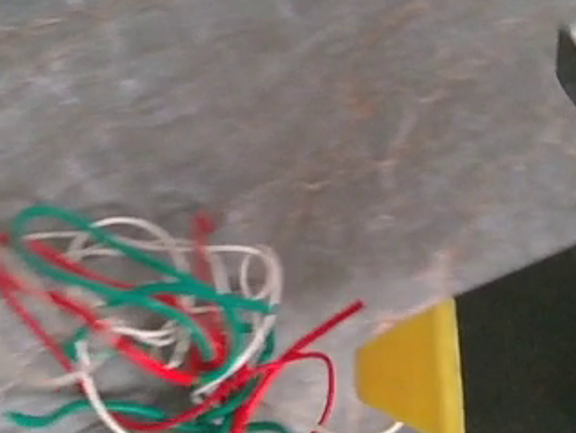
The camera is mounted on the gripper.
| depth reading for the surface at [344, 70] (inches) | 12 |
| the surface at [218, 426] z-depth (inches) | 9 |
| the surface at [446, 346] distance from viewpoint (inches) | 7 |
